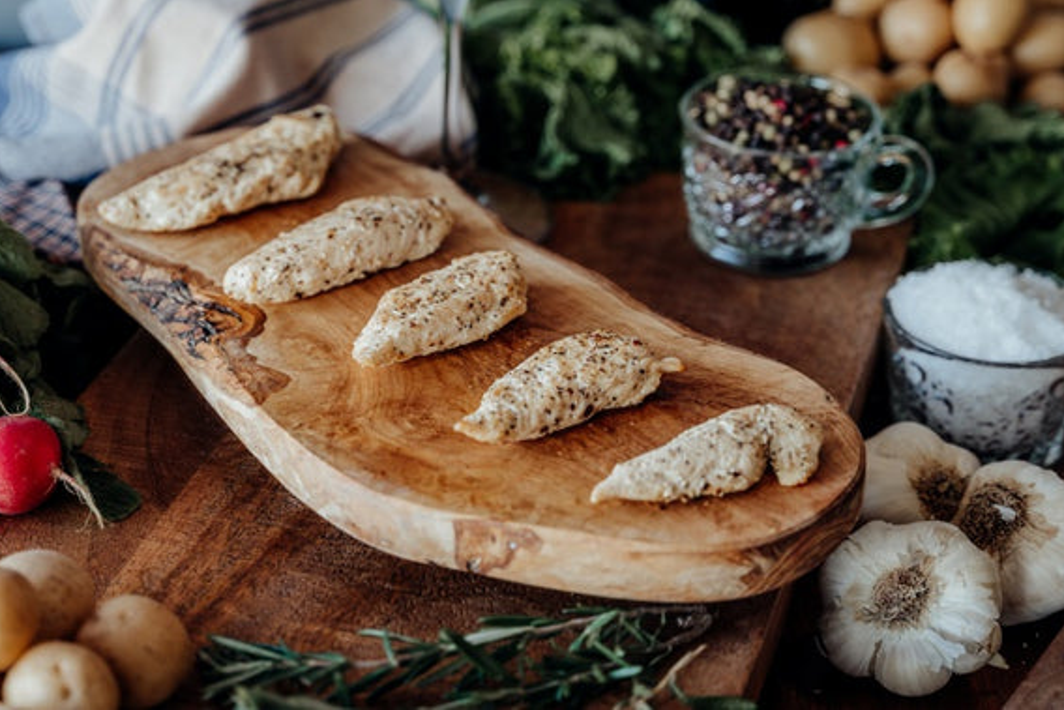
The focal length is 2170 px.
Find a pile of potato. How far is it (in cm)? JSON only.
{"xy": [956, 29], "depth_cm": 116.6}
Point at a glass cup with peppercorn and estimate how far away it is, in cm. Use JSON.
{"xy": [791, 171], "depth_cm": 103.2}
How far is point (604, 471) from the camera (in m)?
0.855
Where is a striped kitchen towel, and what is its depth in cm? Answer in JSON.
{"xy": [203, 55], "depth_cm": 113.4}
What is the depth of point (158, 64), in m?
1.141
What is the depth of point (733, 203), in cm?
105.1
